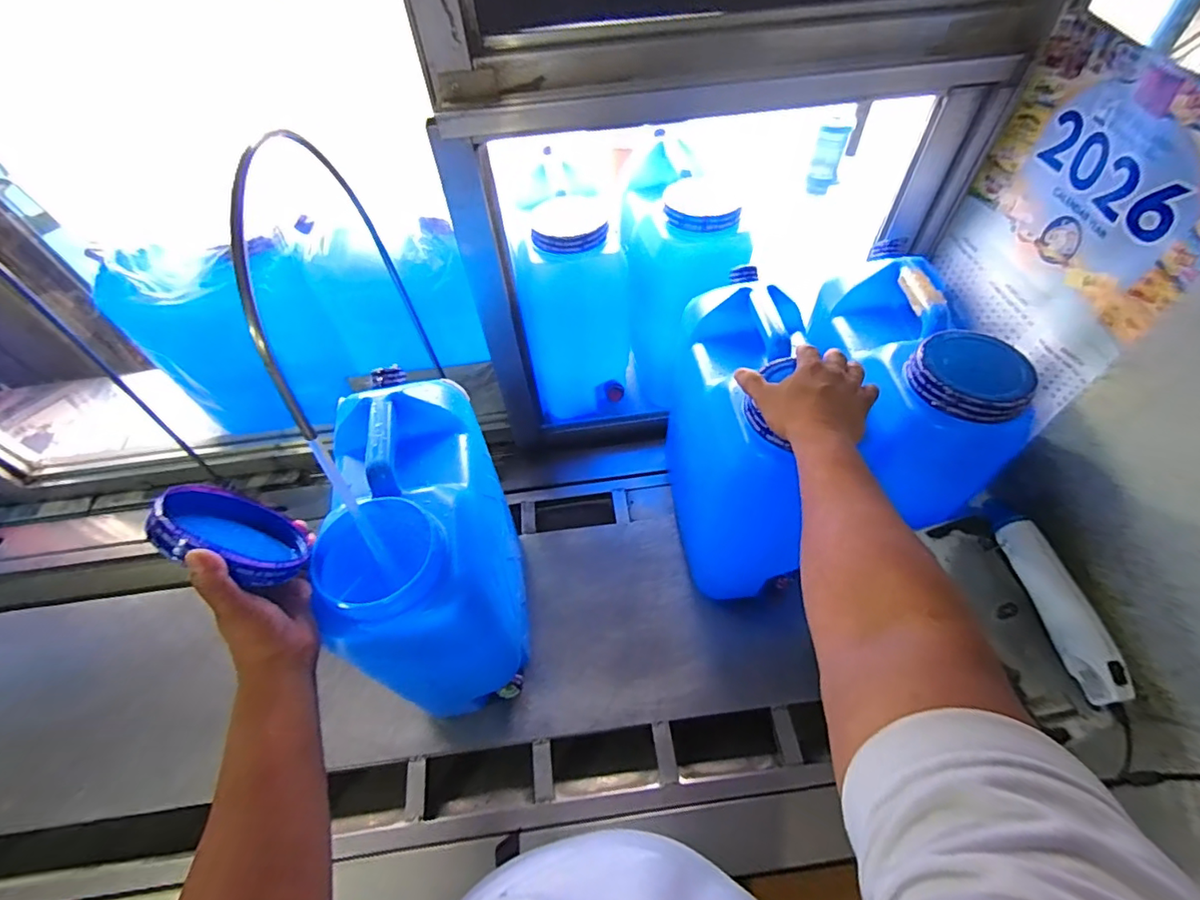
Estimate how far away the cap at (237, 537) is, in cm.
45.2
